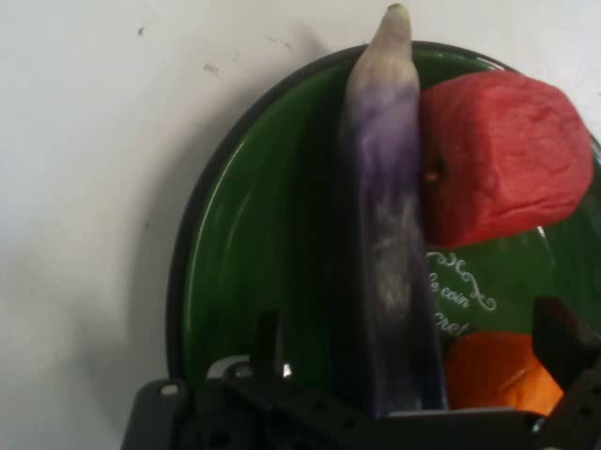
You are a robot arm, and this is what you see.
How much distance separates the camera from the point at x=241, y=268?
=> around 21.4 cm
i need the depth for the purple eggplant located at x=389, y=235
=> around 20.4 cm
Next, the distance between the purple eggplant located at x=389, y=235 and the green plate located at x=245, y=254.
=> around 5.5 cm
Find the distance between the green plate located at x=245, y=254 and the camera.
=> around 21.6 cm
